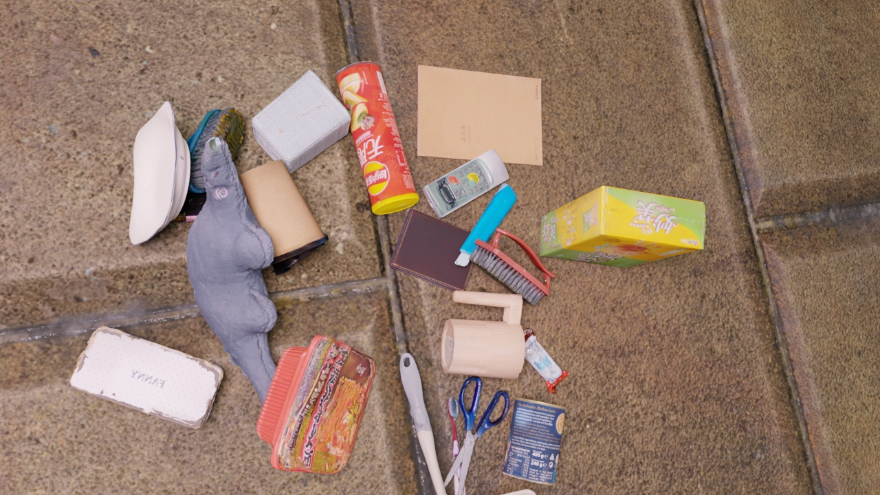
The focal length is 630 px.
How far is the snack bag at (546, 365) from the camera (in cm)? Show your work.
Opposite edges: (524, 331), (564, 378)
Physical size ≈ 9.4 cm
Size in pixels = √((564 - 524)² + (378 - 331)²) = 62 px
Distance = focal length × physical size / size in pixels = 630 × 9.4 / 62 = 95.5 cm
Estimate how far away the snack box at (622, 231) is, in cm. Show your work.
Opposite edges: (541, 218), (704, 240)
Physical size ≈ 24.1 cm
Size in pixels = √((704 - 541)² + (240 - 218)²) = 164 px
Distance = focal length × physical size / size in pixels = 630 × 24.1 / 164 = 92.6 cm
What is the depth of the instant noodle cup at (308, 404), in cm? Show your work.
Opposite edges: (333, 338), (293, 471)
Physical size ≈ 18.0 cm
Size in pixels = √((333 - 293)² + (471 - 338)²) = 139 px
Distance = focal length × physical size / size in pixels = 630 × 18.0 / 139 = 81.6 cm
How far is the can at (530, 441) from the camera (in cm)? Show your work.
Opposite edges: (542, 402), (528, 481)
Physical size ≈ 11.6 cm
Size in pixels = √((542 - 528)² + (481 - 402)²) = 80 px
Distance = focal length × physical size / size in pixels = 630 × 11.6 / 80 = 91.3 cm
